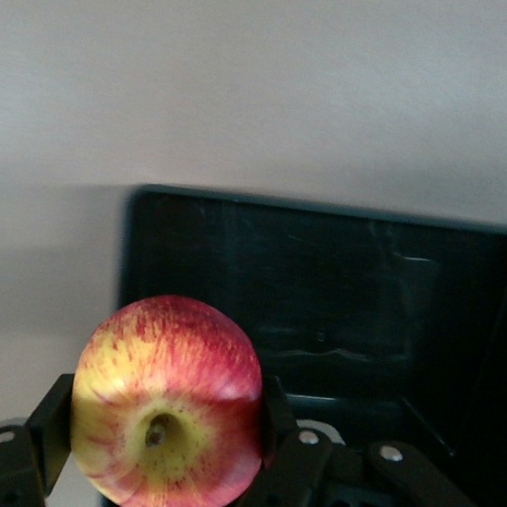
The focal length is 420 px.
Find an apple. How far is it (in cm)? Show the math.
Position in the image: (167, 400)
Endpoints: (72, 401), (261, 401)
Apparent span = 261 − 72 = 189 px
Real span ≈ 6.2 cm
Depth = focal length × real span ÷ apparent span = 420 × 6.2 ÷ 189 = 13.8 cm
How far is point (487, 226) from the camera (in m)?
0.333
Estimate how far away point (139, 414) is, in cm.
13.1
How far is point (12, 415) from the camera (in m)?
0.367
